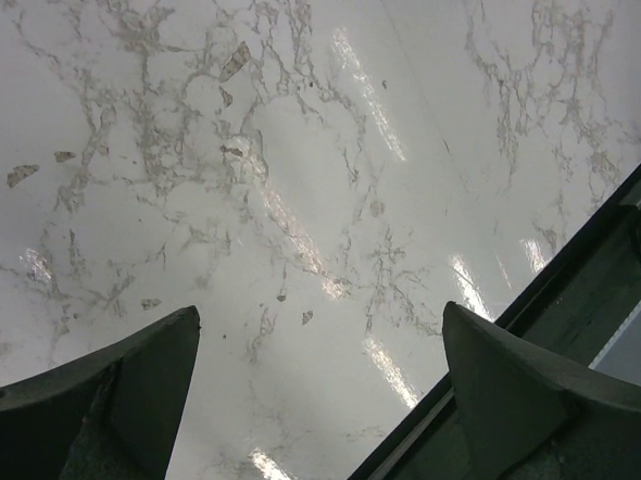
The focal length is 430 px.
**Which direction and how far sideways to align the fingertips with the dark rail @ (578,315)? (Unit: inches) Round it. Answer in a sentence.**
My estimate is 11 inches to the right.

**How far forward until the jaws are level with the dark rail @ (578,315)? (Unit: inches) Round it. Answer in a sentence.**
That'd be 6 inches.

